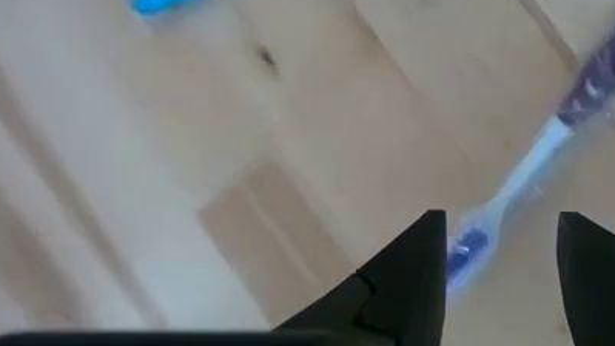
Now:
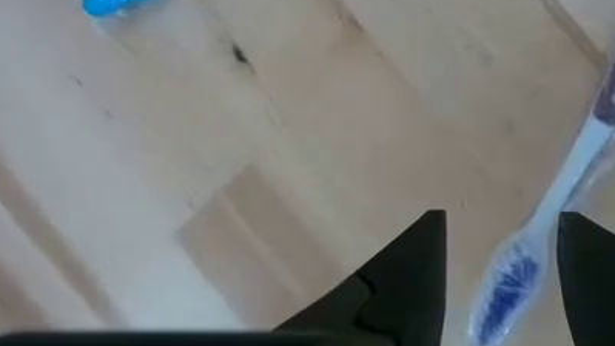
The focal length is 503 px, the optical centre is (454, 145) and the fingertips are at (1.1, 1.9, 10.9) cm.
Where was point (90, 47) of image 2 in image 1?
[133, 42]
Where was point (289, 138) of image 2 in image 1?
[304, 133]
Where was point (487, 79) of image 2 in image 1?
[482, 90]
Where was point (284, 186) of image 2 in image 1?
[297, 175]
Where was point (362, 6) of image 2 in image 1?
[381, 23]
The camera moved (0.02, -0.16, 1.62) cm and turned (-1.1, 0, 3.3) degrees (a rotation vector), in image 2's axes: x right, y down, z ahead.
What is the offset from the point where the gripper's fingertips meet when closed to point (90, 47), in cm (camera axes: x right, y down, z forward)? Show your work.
Match in image 1: (133, 42)
Lens distortion: small
Without the rotation = (133, 42) rotated by (1.1, 0, -3.3) degrees = (126, 51)
Parallax in x = 126 - 90 = 36 px
Pixels from centre = 126 - 454 = -328 px
Depth = (focal length * move right - pixels from centre * move ahead) / parallax = (503 * 0.02 - (-328) * 1.62) / 36 = (10.06 - (-531.36)) / 36 = 541.42 / 36 = 15.0 cm
Right of the camera: about -11.0 cm
Down from the camera: about -3.0 cm
Offset = (right, down, depth) - fingertips = (-11.0, -3.0, 15.0) - (1.1, 1.9, 10.9) = (-12.1, -4.9, 4.1) cm
Between the fingers? no
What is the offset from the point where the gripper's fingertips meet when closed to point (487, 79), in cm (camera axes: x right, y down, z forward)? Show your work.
Match in image 1: (482, 90)
Lens distortion: small
Without the rotation = (482, 90) rotated by (1.1, 0, -3.3) degrees = (479, 79)
Parallax in x = 479 - 487 = -8 px, too small to triangulate
Depth by eye: about 13.0 cm
Right of the camera = (x - centre x) * depth / focal length = (487 - 454) * 13.0 / 503 = 0.9 cm
Down from the camera = (y - centre y) * depth / focal length = (79 - 145) * 13.0 / 503 = -1.7 cm
Offset = (right, down, depth) - fingertips = (0.9, -1.7, 13.0) - (1.1, 1.9, 10.9) = (-0.2, -3.6, 2.1) cm
Between the fingers? no
